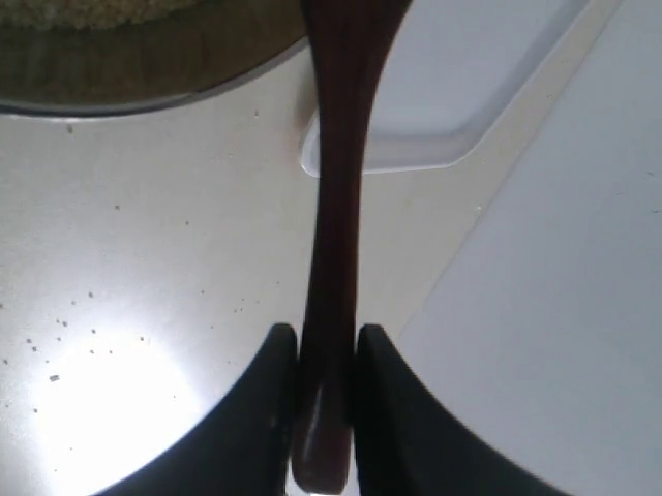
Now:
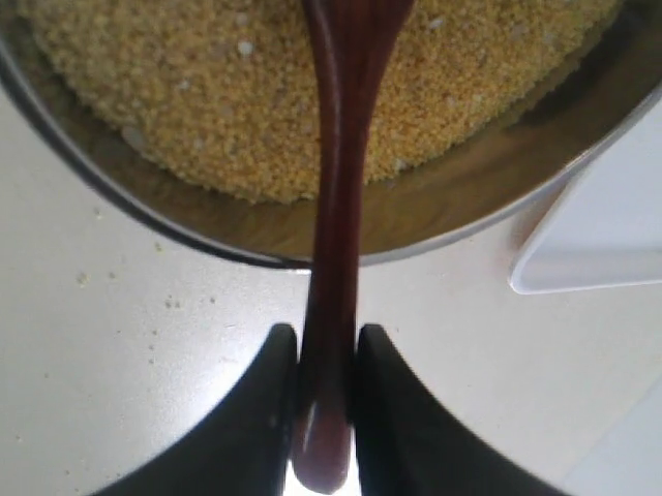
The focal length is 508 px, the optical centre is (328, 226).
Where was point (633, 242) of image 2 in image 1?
[415, 127]
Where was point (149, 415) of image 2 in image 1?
out of view
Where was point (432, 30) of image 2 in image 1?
out of view
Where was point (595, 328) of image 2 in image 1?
[389, 219]
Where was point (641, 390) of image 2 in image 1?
[434, 279]
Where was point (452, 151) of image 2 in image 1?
out of view
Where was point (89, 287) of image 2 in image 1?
out of view
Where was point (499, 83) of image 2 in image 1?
out of view
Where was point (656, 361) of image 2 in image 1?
[443, 251]
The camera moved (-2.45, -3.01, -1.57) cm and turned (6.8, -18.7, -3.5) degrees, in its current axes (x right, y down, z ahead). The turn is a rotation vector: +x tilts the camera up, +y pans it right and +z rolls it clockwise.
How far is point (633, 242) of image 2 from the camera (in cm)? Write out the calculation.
Match in image 1: (415, 127)
Lens distortion: small
Corrected for the turn = (415, 127) rotated by (-6.8, 18.7, 3.5) degrees = (605, 192)
Shift in y = 192 − 242 = -50 px
Pixels from centre = 192 − 226 = -34 px
Depth = (focal length × move down − pixels from centre × move ahead) / shift = (508 × (-3.01) − (-34) × (-1.57)) / (-50) = (-1529.08 − 53.38) / (-50) = -1582.46 / (-50) = 31.6 cm
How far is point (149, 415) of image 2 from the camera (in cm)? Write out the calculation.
Match in image 1: out of view, so can't triangulate
Depth by eye ≈ 24.9 cm
